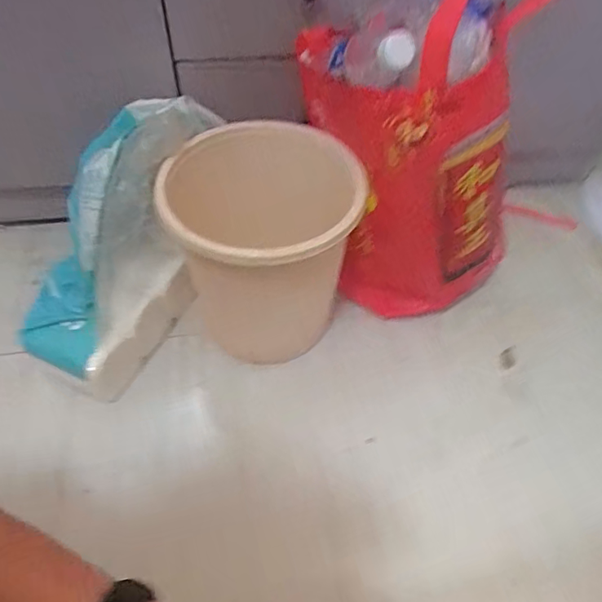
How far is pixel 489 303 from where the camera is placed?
2.615 ft

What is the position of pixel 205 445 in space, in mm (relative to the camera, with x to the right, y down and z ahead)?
(-125, 189, 685)

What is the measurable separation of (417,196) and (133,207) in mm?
339

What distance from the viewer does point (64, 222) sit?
82.4 centimetres

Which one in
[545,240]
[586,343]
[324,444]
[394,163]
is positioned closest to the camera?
[394,163]

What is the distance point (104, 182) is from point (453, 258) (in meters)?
0.444

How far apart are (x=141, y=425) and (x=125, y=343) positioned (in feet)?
0.355

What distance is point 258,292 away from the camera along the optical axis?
75.3 cm

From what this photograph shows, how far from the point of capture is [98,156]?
59.8 centimetres

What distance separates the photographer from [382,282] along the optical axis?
729 mm

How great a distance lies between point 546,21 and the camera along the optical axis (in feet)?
2.472

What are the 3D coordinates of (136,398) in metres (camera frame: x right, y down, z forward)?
(-0.217, 0.129, 0.692)

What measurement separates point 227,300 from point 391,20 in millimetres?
410

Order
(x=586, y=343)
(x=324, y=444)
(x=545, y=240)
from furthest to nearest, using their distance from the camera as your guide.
(x=545, y=240), (x=586, y=343), (x=324, y=444)

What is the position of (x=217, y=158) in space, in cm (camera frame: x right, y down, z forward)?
(-10.3, -17.6, 64.7)

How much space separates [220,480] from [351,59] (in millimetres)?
522

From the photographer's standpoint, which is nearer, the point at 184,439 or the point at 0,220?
the point at 184,439

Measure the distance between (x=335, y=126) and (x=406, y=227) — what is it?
154 millimetres

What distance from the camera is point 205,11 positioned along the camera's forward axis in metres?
0.391

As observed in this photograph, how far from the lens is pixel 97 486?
0.648 metres

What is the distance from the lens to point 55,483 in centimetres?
63.7

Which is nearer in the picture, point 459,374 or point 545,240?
point 459,374
